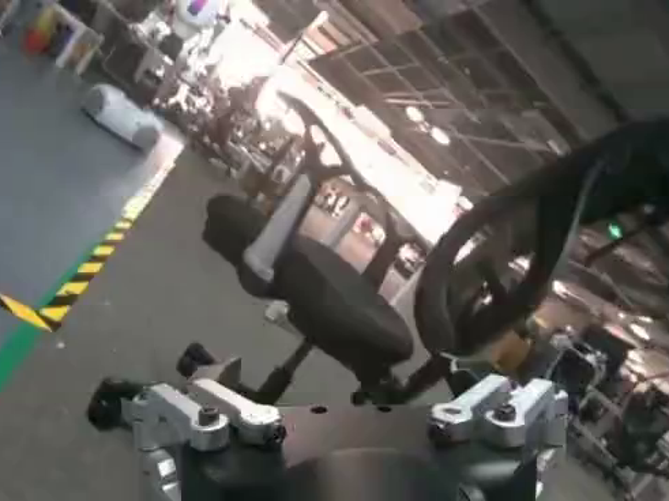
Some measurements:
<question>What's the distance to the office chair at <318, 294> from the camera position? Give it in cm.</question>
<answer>Looks like 79 centimetres.</answer>
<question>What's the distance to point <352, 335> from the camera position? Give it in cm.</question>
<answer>Looks like 81 centimetres.</answer>
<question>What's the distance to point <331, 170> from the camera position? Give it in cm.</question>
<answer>Looks like 76 centimetres.</answer>
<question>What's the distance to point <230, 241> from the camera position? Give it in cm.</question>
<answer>Looks like 85 centimetres.</answer>
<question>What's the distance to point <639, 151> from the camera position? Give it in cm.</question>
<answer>Looks like 67 centimetres.</answer>
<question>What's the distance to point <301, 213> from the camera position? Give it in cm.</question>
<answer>Looks like 77 centimetres.</answer>
